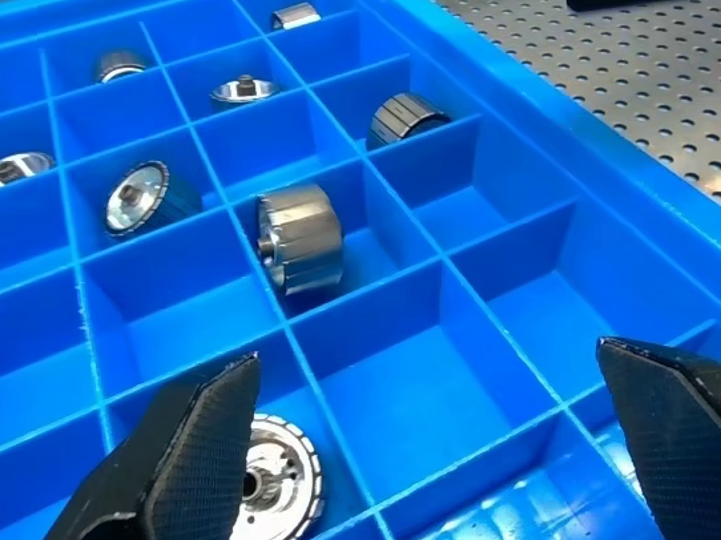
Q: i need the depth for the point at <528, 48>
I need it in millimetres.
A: Roughly 321 mm
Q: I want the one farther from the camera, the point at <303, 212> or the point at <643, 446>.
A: The point at <303, 212>
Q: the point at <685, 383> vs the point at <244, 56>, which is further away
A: The point at <244, 56>
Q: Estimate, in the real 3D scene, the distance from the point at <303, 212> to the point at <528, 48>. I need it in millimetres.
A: Roughly 225 mm
